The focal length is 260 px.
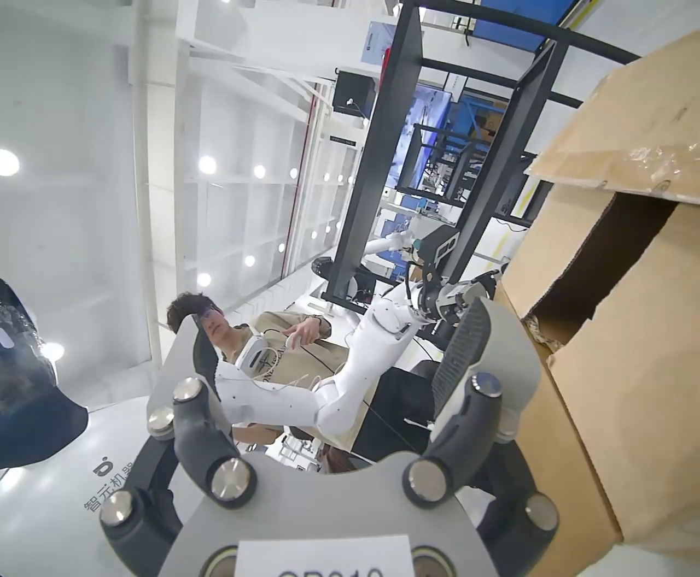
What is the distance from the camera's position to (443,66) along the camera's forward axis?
756mm

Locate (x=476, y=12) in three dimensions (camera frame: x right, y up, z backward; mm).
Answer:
(280, 583, -491)

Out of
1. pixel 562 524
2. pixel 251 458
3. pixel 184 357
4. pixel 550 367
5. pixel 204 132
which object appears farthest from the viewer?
pixel 204 132

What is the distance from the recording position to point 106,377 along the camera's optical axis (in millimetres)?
3353

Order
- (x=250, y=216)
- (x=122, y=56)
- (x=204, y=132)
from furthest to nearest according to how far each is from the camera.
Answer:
(x=250, y=216) > (x=204, y=132) > (x=122, y=56)

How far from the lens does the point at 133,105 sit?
8.153 feet

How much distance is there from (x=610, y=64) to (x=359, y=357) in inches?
94.19

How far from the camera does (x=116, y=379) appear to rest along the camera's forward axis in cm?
344.6

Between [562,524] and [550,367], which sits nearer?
[562,524]

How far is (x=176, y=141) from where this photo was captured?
2.654 metres

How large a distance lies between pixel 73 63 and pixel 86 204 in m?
1.228

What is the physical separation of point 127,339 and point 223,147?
9.293 feet

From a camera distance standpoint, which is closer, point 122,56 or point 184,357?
point 184,357

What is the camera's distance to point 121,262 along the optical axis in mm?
3010

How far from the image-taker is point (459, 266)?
0.702m

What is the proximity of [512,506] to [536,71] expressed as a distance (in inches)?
34.59

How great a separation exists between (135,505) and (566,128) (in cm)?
44.7

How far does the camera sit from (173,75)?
239.2cm

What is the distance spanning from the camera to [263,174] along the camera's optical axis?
427.9cm

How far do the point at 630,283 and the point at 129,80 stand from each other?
3738 millimetres

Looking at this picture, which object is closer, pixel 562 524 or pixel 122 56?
pixel 562 524

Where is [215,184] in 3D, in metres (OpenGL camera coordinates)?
(-1.720, 1.434, -3.521)

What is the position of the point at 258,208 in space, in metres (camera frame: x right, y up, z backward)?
(-1.434, 1.377, -4.475)
